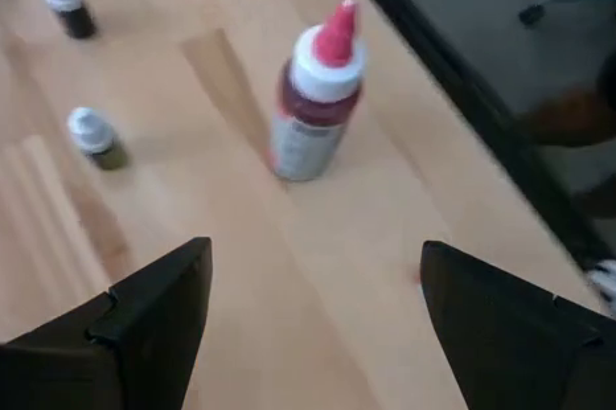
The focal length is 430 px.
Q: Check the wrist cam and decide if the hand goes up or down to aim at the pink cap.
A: Up
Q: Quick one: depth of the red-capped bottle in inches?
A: 6.2 in
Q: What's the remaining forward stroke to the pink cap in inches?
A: 2.4 in
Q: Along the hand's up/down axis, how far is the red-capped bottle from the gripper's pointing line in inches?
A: 1.7 in up
